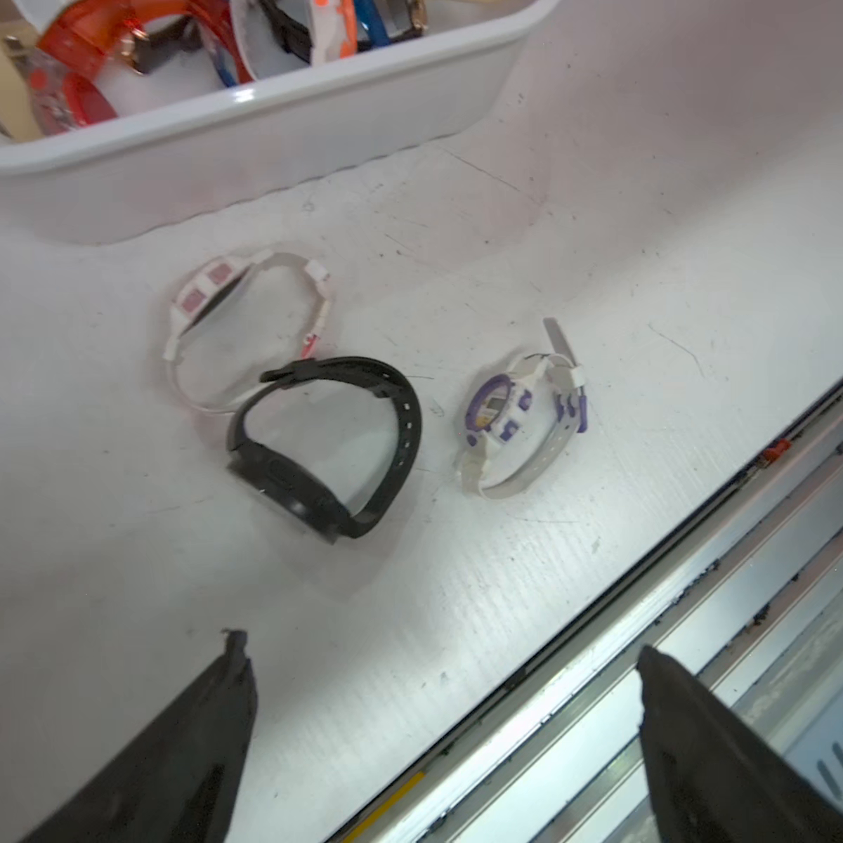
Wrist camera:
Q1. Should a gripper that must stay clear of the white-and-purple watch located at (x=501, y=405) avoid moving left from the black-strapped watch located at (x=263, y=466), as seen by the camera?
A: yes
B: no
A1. B: no

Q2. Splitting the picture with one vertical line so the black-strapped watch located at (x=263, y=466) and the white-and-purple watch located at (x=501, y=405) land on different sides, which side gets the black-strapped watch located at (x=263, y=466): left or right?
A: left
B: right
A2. A: left

